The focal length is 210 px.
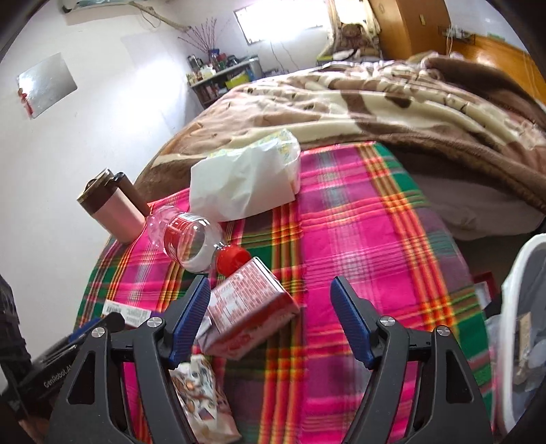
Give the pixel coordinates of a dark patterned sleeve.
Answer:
[10, 328]

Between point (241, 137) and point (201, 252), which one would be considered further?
point (241, 137)

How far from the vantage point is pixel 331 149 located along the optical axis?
29.0 cm

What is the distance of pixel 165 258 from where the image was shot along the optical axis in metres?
0.26

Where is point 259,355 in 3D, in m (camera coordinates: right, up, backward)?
(-0.006, -0.101, -0.146)

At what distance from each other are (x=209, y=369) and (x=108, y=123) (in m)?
1.50

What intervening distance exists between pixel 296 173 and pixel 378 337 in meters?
0.20

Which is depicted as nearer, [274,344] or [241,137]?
[274,344]

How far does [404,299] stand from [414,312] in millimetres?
14

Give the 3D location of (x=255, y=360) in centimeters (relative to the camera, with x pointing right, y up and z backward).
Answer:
(-1.0, -10.6, -14.4)

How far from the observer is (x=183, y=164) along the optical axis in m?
0.52

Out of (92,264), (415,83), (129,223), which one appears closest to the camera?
(129,223)

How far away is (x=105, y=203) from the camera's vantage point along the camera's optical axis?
0.27m

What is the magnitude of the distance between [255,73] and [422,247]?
217.1cm

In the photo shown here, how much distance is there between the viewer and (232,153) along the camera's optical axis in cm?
24.8

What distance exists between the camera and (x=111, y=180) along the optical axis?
26.7 centimetres

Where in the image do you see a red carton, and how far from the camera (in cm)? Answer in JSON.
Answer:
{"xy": [251, 307], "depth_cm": 12.2}

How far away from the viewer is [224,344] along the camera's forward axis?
0.12 m

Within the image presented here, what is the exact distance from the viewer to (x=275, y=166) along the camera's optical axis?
21.5cm
